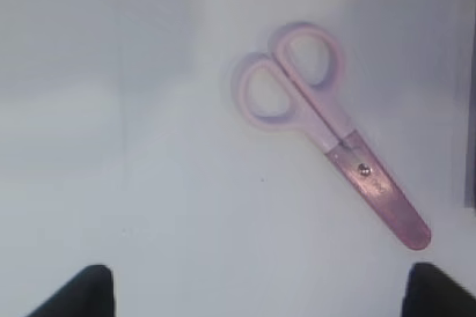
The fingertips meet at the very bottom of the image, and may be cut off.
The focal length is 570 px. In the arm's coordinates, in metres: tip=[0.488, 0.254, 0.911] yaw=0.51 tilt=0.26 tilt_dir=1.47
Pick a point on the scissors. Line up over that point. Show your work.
Scissors: pixel (314, 113)
Going straight down, the gripper lands at: (209, 174)
Gap right in the picture ~ 0.047 m
Gap up in the picture ~ 0.027 m
Picture right, in the arm's axes = (cos(yaw), sin(yaw)) = (cos(0.51), sin(0.51)) = (0.873, 0.488)
Picture up, in the arm's axes = (-sin(yaw), cos(yaw)) = (-0.488, 0.873)
Move = gap right * picture right + gap up * picture up = 0.047 * (0.873, 0.488) + 0.027 * (-0.488, 0.873) = (0.028, 0.047) m
New position = tip + move = (0.488, 0.254) + (0.028, 0.047) = (0.516, 0.301) m
Distance to move = sqrt(0.028**2 + 0.047**2) = 0.055 m
Lined up already (within 0.02 m)? 0.055 >= 0.02, so no
